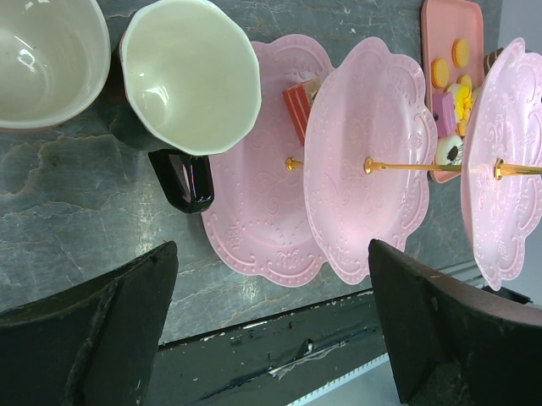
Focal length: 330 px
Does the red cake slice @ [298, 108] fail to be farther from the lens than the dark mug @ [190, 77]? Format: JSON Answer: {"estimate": "no"}
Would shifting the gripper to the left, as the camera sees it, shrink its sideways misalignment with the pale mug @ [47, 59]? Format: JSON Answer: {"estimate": "yes"}
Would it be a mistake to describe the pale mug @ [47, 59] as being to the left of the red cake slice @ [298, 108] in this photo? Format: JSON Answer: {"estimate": "no"}
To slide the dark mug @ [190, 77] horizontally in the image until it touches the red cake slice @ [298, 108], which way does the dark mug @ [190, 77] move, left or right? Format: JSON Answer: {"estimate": "right"}
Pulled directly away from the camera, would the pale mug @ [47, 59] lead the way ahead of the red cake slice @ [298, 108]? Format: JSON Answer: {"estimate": "no"}
